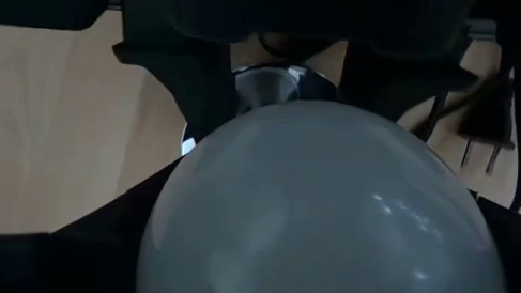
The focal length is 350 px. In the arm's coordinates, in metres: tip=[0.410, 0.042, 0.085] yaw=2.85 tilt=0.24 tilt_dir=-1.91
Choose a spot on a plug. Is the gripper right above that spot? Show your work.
Plug: at (485, 126)
Spot straight below the gripper: (289, 161)
Offset right in the image: about 0.118 m
Offset up in the image: about -0.005 m (measured in the arm's xy plane; from this camera angle, the point appears above the landing spot)
Image right, in the arm's axes = (cos(yaw), sin(yaw)) = (cos(2.85), sin(2.85)) = (-0.958, 0.287)
Image up, in the arm's axes = (-sin(yaw), cos(yaw)) = (-0.287, -0.958)
Move = offset right * image right + offset up * image up = 0.118 * (-0.958, 0.287) + (-0.005) * (-0.287, -0.958) = (-0.112, 0.039) m
Goal = tip + move = (0.410, 0.042) + (-0.112, 0.039) = (0.298, 0.081) m
Distance to move = sqrt((-0.112)^2 + 0.039^2) = 0.119 m
Lined up (within 0.02 m)? 0.119 >= 0.02, so no
